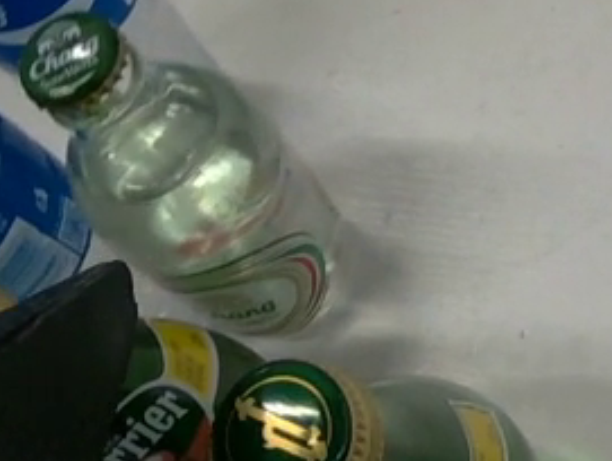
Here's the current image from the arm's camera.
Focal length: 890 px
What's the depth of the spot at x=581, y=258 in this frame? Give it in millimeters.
I'd estimate 334 millimeters.

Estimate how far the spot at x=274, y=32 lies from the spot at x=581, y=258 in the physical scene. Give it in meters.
0.183 meters

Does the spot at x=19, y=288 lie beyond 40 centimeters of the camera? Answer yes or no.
No.

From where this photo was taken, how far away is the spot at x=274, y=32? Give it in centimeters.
It's about 42.3 centimeters away.

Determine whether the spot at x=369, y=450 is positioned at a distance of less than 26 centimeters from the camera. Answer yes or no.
Yes.

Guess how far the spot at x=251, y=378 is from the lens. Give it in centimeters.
I'd say 15.9 centimeters.

